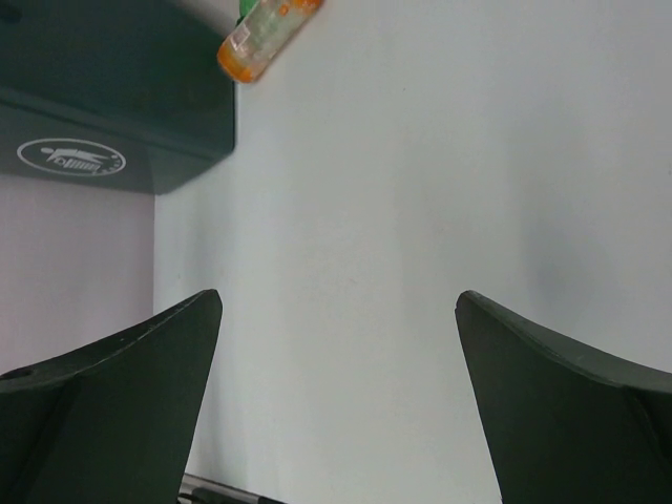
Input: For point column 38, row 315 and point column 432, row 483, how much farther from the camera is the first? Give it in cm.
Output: 32.4cm
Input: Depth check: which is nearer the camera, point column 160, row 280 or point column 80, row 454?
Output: Point column 80, row 454
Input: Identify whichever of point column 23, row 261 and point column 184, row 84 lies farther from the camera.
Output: Point column 23, row 261
